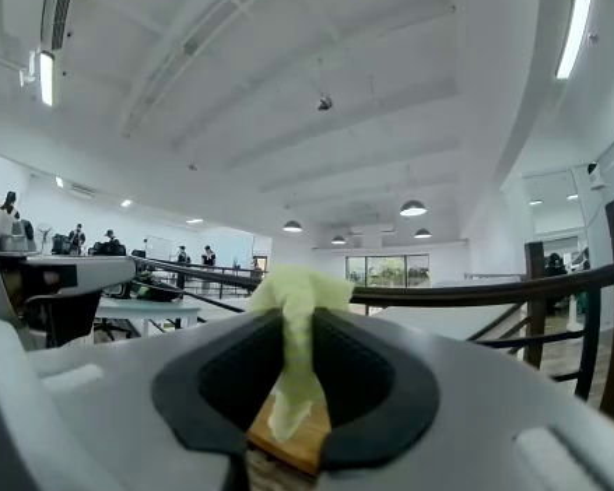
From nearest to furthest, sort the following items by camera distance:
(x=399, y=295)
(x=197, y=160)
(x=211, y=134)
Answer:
(x=399, y=295) < (x=211, y=134) < (x=197, y=160)

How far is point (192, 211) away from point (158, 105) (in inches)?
113.35

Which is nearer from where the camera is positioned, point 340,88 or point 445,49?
point 445,49

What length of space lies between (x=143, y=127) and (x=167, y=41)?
2535 mm

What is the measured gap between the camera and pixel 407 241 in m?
6.659

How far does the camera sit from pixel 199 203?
5.255 m

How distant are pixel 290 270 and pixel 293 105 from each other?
3863 millimetres

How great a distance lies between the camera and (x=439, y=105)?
9.394ft

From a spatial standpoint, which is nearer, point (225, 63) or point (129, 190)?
point (225, 63)

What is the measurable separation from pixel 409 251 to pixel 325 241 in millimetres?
2820

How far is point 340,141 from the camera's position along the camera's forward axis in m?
4.092

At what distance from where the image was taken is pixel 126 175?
385.6 cm

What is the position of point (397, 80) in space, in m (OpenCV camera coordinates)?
(1.442, -2.445, 2.506)

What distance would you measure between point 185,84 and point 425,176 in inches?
228.75

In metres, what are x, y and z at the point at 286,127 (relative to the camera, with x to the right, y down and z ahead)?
(-0.404, -2.292, 3.738)

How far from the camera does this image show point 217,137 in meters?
3.949

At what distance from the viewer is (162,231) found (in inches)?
233.98

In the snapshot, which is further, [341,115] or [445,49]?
[341,115]

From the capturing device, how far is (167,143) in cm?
400.6

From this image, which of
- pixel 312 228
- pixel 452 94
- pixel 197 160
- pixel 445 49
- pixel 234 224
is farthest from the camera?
pixel 312 228

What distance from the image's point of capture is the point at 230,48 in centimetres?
196.3

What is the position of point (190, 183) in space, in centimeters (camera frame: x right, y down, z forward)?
(-305.6, -153.7, 496.1)

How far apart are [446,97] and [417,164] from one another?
6.379 feet
